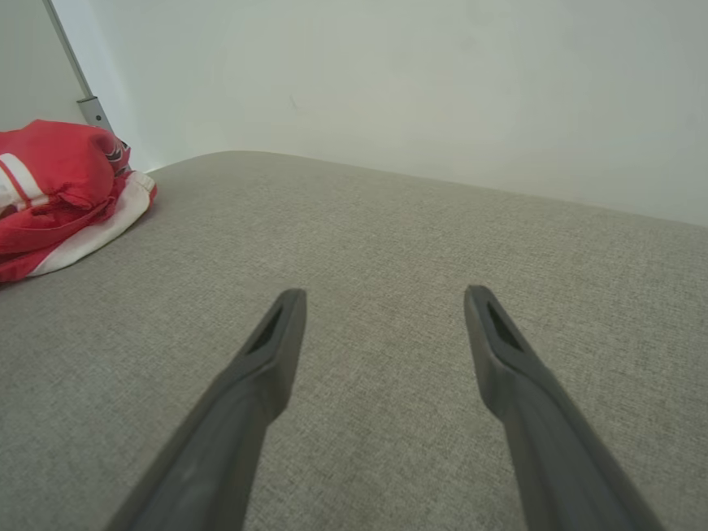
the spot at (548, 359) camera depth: 158 mm
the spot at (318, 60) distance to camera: 563 mm
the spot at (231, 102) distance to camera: 726 mm
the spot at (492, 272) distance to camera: 213 mm
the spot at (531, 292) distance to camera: 195 mm
